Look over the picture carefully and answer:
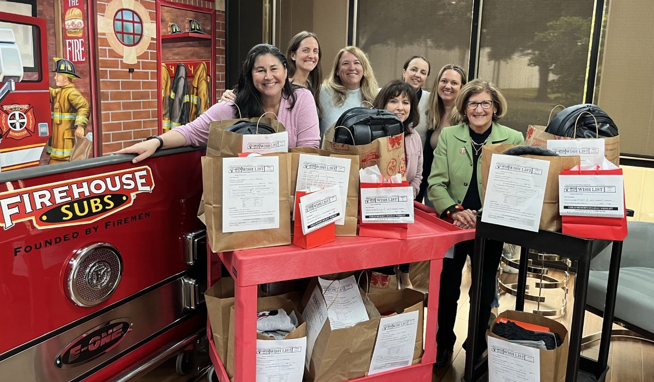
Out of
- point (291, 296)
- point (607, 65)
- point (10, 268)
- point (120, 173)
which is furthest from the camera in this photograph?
point (607, 65)

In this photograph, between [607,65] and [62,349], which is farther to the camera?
[607,65]

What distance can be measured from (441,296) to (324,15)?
305 centimetres

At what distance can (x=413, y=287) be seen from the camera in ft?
10.6

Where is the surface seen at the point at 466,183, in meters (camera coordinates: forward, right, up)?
(2.23, 0.60, 0.03)

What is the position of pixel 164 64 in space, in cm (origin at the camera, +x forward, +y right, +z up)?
(340, -107, 83)

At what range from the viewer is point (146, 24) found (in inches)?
126

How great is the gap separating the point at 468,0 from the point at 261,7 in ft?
5.54

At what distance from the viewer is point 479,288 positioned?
1.89m

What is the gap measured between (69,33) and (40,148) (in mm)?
622

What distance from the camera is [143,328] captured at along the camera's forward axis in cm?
188

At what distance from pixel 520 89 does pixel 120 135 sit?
121 inches

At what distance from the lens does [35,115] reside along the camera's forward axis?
2.61m

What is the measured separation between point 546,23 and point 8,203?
12.8 feet

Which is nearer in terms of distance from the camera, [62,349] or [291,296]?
[62,349]

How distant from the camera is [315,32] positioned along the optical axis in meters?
4.63

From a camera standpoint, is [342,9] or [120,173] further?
[342,9]

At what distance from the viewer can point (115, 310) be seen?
5.75 feet

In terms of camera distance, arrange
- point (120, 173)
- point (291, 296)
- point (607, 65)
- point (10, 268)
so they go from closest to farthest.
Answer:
point (10, 268)
point (120, 173)
point (291, 296)
point (607, 65)

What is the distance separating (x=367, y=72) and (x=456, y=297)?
52.3 inches

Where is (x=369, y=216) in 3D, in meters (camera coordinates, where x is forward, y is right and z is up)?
(1.73, 0.14, -0.09)

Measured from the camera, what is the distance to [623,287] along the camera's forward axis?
2207 mm

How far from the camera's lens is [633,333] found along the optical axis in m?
2.83
